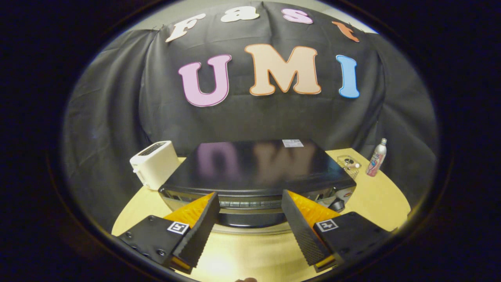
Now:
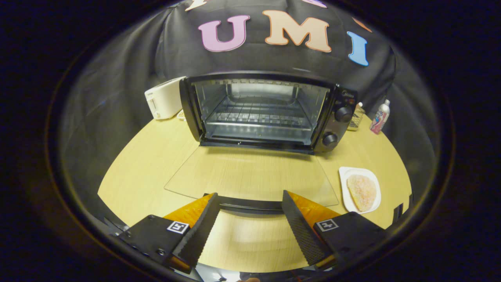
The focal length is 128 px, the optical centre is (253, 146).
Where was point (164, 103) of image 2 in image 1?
[152, 175]
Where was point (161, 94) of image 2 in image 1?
[147, 167]
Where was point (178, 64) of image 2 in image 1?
[163, 120]
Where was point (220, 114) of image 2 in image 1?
hidden
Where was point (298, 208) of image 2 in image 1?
on the gripper
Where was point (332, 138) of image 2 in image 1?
hidden
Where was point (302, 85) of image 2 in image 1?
hidden
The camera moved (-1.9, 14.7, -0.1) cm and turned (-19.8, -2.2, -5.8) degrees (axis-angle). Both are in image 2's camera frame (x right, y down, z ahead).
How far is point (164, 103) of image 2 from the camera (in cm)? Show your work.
Same point in image 1: (152, 175)
Lens distortion: too large to triangulate
Depth ~ 38.5 cm
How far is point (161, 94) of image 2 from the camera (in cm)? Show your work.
Same point in image 1: (147, 167)
Lens distortion: too large to triangulate
Depth ~ 34.9 cm
